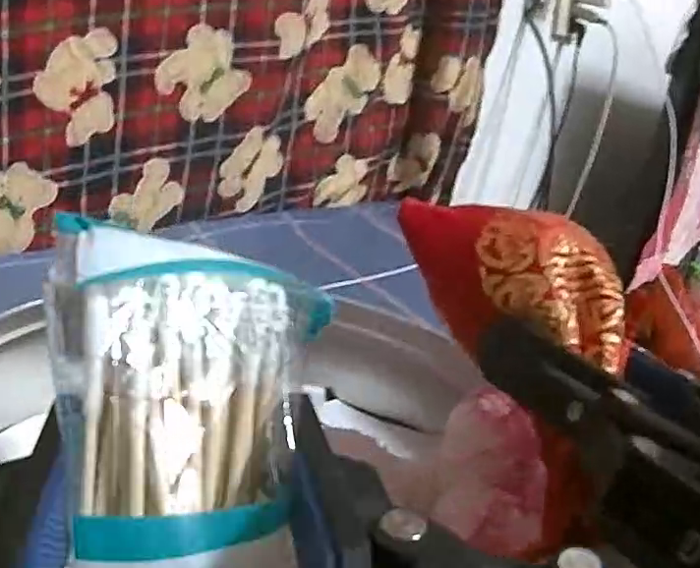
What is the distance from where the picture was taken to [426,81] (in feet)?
1.907

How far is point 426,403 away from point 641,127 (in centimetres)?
77.3

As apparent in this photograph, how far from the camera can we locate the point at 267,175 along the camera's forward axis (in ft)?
1.650

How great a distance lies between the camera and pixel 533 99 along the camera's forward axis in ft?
2.556

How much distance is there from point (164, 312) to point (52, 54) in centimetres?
30.7

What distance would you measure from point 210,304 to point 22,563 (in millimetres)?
56

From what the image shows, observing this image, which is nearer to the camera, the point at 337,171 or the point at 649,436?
the point at 649,436

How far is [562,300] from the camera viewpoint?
0.533 feet

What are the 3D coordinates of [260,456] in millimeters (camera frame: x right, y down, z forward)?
(-15, 31, 104)

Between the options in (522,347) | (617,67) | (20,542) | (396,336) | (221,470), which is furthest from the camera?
(617,67)

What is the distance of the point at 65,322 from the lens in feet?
0.314

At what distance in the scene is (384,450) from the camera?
0.922 feet

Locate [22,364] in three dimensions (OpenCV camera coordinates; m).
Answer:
(-0.130, 0.034, 0.214)

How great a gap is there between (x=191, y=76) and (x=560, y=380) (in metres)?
0.353

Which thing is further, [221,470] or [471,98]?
[471,98]

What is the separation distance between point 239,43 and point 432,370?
0.279 meters

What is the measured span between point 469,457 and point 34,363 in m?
0.175

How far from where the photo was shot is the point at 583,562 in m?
0.079

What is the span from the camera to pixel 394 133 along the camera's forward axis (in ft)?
1.968

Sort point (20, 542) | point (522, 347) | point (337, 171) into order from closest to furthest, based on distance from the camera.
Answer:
1. point (20, 542)
2. point (522, 347)
3. point (337, 171)

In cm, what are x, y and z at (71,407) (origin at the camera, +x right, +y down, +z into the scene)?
(-4.6, 2.2, 9.3)

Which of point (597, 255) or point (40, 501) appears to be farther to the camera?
point (597, 255)

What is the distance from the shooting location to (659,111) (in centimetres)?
87.3
